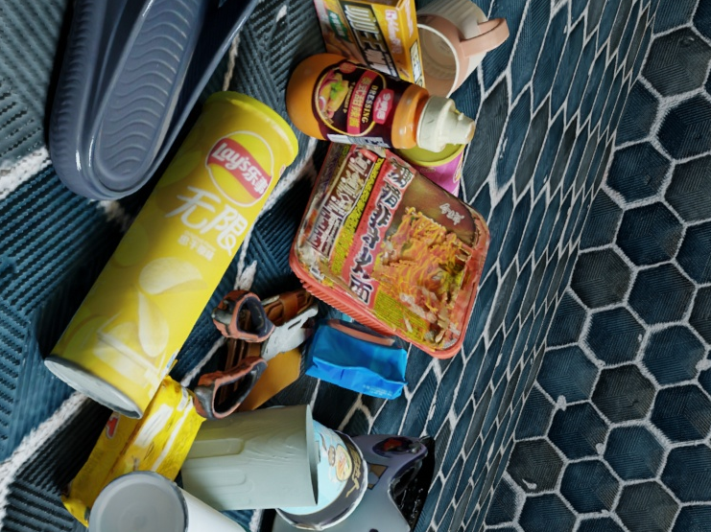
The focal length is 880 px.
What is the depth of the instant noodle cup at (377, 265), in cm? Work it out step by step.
Endpoints: (306, 206), (479, 285)
Physical size ≈ 17.5 cm
Size in the image = √((479 - 306)² + (285 - 206)²) = 190 px
Depth = focal length · physical size / size in the image = 880 · 17.5 / 190 = 81.1 cm
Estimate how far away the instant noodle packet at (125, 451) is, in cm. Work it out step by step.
Endpoints: (172, 379), (84, 525)
Physical size ≈ 12.5 cm
Size in the image = √((172 - 84)² + (525 - 379)²) = 170 px
Depth = focal length · physical size / size in the image = 880 · 12.5 / 170 = 64.7 cm
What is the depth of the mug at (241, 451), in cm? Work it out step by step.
Endpoints: (181, 469), (315, 469)
Physical size ≈ 11.4 cm
Size in the image = 315 - 181 = 134 px
Depth = focal length · physical size / size in the image = 880 · 11.4 / 134 = 74.9 cm
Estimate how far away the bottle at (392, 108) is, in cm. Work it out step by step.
Endpoints: (291, 74), (469, 141)
Physical size ≈ 14.9 cm
Size in the image = √((469 - 291)² + (141 - 74)²) = 190 px
Depth = focal length · physical size / size in the image = 880 · 14.9 / 190 = 69.0 cm
